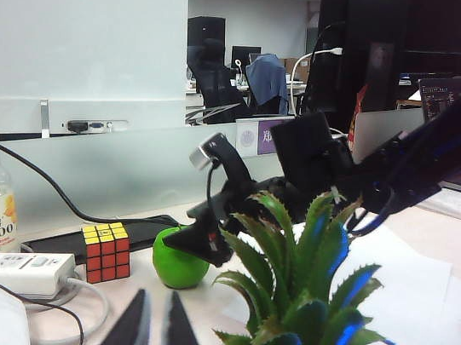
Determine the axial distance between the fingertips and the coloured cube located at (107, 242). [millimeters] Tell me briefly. Something like 319 mm.
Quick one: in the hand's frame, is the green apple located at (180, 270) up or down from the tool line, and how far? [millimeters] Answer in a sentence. The up/down offset of the green apple located at (180, 270) from the tool axis, in gripper coordinates, is 298 mm down.
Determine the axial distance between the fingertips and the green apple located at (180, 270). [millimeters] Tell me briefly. Something like 282 mm.
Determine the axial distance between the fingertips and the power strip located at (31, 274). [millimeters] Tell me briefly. Something like 260 mm.
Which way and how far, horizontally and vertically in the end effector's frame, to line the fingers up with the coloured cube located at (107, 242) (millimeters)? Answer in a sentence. Move the gripper 110 mm left and 286 mm down.
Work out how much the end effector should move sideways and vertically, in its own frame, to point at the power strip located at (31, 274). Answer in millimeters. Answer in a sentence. The alignment correction needed for the power strip located at (31, 274) in the gripper's own frame is 187 mm left and 281 mm down.
